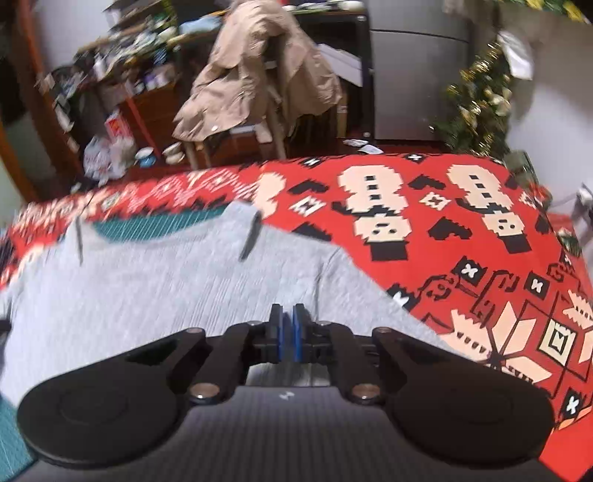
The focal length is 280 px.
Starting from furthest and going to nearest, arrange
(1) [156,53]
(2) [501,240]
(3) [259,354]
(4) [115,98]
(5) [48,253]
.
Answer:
(4) [115,98] > (1) [156,53] > (5) [48,253] > (2) [501,240] > (3) [259,354]

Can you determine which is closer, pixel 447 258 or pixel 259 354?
pixel 259 354

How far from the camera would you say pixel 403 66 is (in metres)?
1.007

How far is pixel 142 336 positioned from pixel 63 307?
0.391 ft

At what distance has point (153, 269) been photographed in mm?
213

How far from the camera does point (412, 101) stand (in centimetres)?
112.5

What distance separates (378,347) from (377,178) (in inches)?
9.18

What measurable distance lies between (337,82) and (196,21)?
32.50 inches

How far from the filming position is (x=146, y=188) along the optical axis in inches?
14.09

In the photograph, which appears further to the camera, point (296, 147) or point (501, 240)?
point (296, 147)

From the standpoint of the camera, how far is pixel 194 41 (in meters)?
1.059

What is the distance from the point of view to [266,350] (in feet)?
0.292

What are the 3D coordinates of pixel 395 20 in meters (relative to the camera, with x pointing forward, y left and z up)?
(0.848, -0.494, 1.002)

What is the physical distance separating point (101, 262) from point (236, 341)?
0.744 ft

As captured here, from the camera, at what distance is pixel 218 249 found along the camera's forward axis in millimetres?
215

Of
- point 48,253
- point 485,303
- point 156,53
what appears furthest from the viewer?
point 156,53

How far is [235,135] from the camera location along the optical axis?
5.454ft

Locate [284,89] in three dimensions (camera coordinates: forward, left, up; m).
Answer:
(0.807, 0.001, 0.508)

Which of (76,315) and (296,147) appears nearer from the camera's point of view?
(76,315)

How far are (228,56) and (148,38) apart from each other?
107.3 centimetres

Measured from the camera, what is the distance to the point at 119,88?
1350 millimetres

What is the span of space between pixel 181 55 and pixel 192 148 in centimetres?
66.9

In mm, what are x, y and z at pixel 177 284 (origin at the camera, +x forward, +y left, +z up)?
(198, 82, -31)
